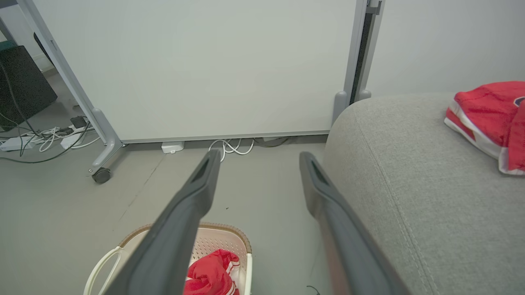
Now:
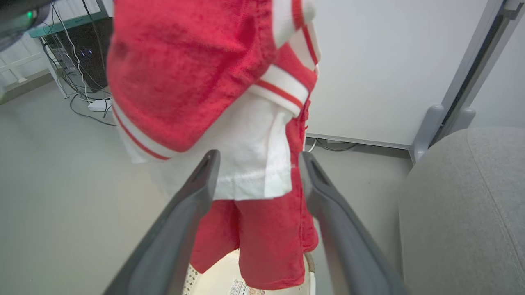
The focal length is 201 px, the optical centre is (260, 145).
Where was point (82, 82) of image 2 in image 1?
out of view
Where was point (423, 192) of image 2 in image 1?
[331, 160]
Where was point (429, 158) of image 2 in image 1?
[332, 132]
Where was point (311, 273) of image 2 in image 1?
[249, 255]
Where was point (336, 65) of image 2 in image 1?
[253, 68]
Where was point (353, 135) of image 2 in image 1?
[282, 130]
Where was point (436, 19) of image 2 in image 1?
[322, 21]
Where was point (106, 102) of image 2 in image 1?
[22, 139]
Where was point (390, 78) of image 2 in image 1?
[299, 74]
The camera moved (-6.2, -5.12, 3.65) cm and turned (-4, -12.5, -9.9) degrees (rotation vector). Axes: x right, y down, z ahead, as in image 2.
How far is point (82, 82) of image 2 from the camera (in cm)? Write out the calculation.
In image 1: out of view, so can't triangulate
Depth: about 148.5 cm
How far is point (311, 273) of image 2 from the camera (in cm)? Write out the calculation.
In image 1: (249, 255)
Lens distortion: small
With the camera's turn undone = (249, 255) rotated by (4, 12.5, 9.9) degrees = (275, 238)
Parallax in x = 275 - 311 = -36 px
Pixels from centre = 275 - 260 = 15 px
Depth = (focal length * move right - pixels from centre * move ahead) / parallax = (201 * (-6.2) - 15 * 3.65) / (-36) = (-1246.2 - 54.75) / (-36) = -1300.95 / (-36) = 36.1 cm
